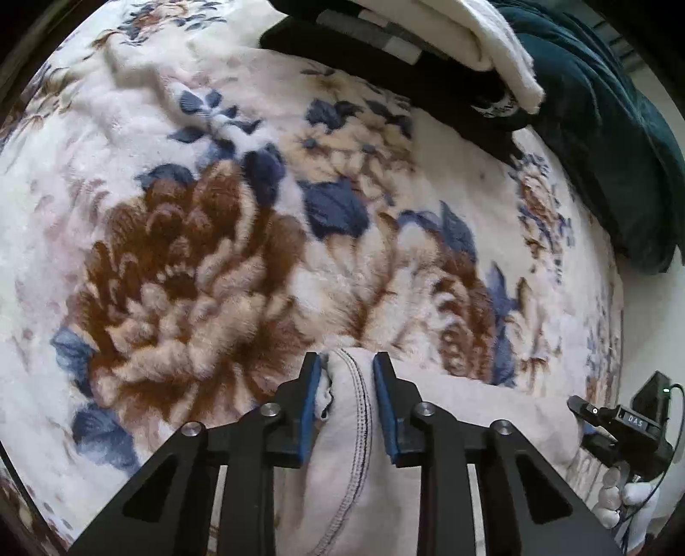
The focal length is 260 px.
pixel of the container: no container in view
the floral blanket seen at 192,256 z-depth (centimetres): 11.6
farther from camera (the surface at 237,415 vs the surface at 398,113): surface at 398,113
